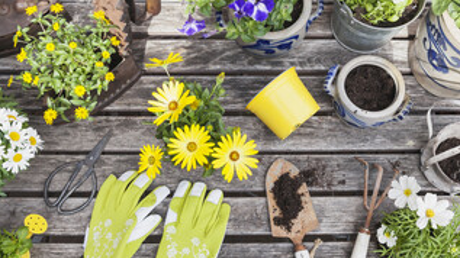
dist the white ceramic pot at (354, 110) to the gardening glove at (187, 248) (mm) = 365
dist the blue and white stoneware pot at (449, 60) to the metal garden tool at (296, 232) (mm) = 383
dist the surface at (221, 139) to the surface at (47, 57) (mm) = 316
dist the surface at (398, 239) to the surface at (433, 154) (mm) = 157
